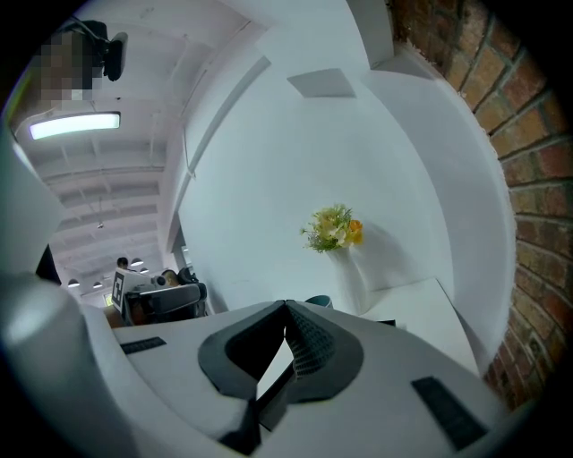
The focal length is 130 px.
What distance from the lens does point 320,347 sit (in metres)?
0.063

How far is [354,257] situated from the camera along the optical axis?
474 mm

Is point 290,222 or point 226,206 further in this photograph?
point 226,206

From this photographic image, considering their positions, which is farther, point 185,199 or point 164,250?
point 164,250

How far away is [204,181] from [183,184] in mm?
540

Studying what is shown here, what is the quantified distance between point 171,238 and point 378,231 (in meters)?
3.725

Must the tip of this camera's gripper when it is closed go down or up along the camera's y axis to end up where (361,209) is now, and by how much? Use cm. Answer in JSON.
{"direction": "up", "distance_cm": 12.7}

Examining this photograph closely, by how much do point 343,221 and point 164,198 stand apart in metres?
3.218

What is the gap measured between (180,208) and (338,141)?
2071 mm

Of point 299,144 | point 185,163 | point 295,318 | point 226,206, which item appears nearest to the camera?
point 295,318

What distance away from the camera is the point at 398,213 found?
361 millimetres

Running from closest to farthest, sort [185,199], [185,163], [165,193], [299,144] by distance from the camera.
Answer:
[299,144], [185,163], [185,199], [165,193]

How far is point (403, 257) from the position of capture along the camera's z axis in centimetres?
37.0

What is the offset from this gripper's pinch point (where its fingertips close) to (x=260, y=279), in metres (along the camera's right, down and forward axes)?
(-0.154, 0.251, 0.701)

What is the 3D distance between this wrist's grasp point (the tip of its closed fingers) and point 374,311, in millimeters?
419

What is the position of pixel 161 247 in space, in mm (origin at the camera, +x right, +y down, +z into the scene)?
(-4078, 543, 3498)

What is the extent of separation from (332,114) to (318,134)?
0.101 metres

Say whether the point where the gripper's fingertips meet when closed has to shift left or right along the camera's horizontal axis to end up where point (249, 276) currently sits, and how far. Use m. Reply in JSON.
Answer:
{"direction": "left", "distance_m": 0.240}

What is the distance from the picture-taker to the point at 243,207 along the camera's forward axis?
0.788 meters

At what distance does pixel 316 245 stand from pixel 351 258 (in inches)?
4.56

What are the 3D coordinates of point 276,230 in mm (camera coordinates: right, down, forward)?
(-48, -2, 668)

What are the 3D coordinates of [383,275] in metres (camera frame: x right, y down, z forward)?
(0.356, 0.165, 0.418)

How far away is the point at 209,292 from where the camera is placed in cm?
145.3

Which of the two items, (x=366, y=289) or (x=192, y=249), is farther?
(x=192, y=249)

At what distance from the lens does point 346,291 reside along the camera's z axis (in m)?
0.375

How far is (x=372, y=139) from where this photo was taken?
1.175 ft

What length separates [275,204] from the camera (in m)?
0.643
